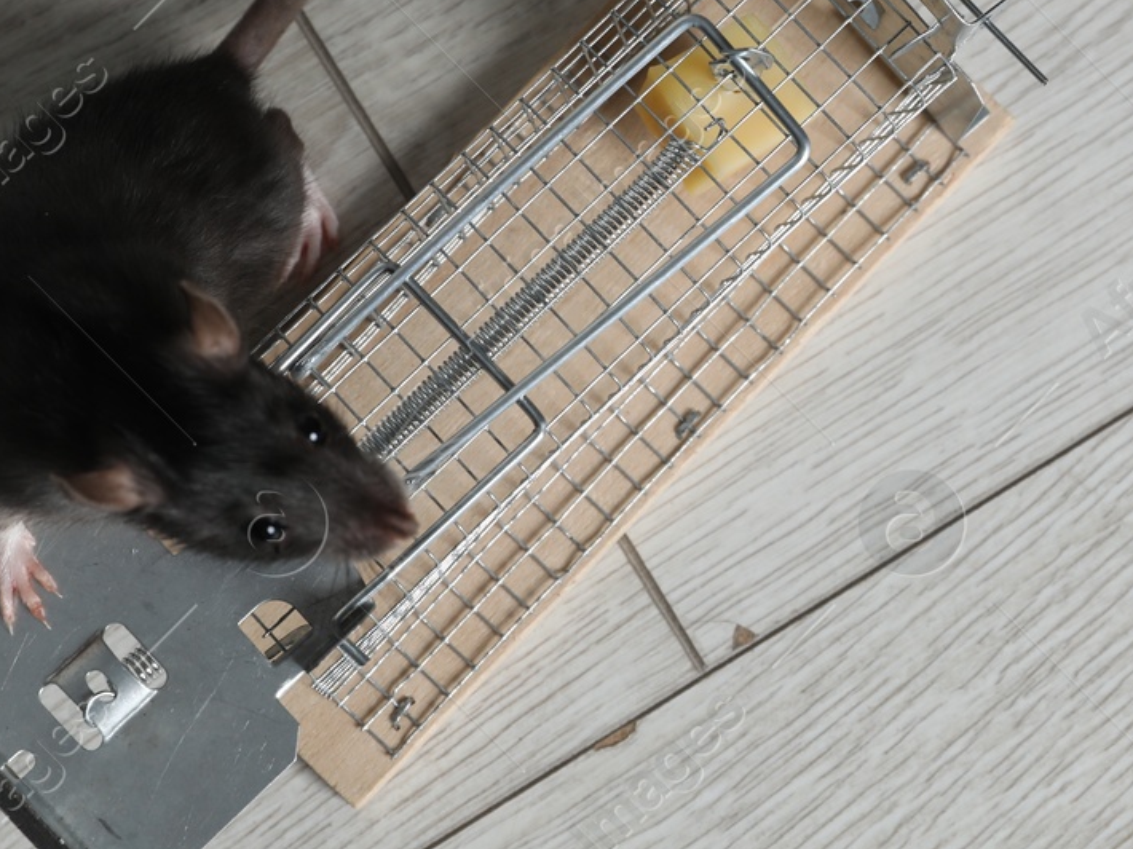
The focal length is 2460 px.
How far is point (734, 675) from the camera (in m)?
0.511
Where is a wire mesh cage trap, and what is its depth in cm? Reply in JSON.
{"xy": [492, 380], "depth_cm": 47.0}
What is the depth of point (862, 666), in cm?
51.4
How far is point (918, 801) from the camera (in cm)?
51.5
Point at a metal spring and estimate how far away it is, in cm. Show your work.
Location: (536, 294)
Edge pixels: (372, 452), (694, 144)
Span in the image = sqrt((694 - 372)^2 + (452 - 144)^2) = 446 px
True span: about 8.4 cm
Depth = focal length * true span / span in the image = 2460 * 8.4 / 446 = 46.3 cm
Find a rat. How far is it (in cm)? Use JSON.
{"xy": [168, 286], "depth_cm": 43.5}
